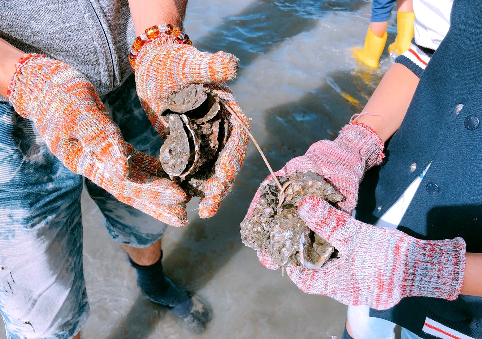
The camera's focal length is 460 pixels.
> At what distance from the camera does the amber bead bracelet located at (155, 33) appear?
54.9 cm
> What's the camera's distance to the wet shoe in water?
85.3 cm
